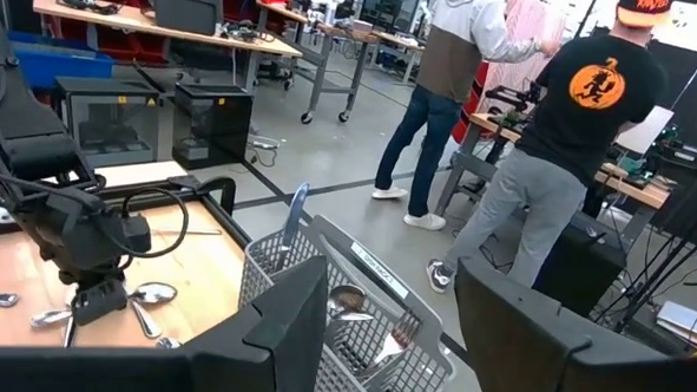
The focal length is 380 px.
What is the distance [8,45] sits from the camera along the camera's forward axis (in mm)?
422

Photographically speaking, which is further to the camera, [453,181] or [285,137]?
[285,137]

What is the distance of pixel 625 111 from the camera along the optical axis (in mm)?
1450

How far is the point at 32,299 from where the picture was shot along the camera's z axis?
0.539 metres

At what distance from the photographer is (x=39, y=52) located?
224.4 cm

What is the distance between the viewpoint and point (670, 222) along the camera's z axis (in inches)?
90.01

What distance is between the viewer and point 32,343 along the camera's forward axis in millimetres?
486

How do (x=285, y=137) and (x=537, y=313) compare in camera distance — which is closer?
(x=537, y=313)

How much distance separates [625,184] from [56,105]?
3.170 meters

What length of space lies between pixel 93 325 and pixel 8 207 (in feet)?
0.655

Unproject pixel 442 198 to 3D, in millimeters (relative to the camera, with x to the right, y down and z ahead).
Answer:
(739, 24, 2958)

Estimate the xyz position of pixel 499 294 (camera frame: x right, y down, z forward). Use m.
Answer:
(0.031, 0.020, 0.077)

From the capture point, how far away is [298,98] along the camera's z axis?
4.867 metres

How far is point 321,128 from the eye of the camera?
13.441ft

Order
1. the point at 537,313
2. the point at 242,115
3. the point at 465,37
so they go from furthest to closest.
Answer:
the point at 242,115 → the point at 465,37 → the point at 537,313

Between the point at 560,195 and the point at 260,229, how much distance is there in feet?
5.236

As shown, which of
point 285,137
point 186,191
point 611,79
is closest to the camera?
point 186,191

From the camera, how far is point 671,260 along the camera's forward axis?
2.291 metres

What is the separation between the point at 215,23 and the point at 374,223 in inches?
77.01

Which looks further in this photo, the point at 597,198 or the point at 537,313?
the point at 597,198

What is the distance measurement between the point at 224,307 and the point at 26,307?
0.860ft

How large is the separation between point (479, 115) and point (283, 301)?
283.0 cm

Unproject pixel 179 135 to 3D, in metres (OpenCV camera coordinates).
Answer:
(-1.163, -0.419, 2.637)
